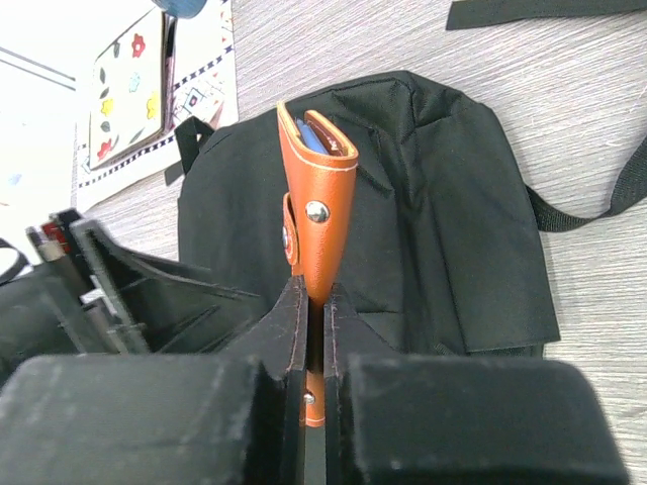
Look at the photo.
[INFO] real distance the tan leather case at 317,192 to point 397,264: 16.6 centimetres.
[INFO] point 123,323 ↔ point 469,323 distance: 20.3 centimetres.
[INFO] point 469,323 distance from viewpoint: 25.6 centimetres.
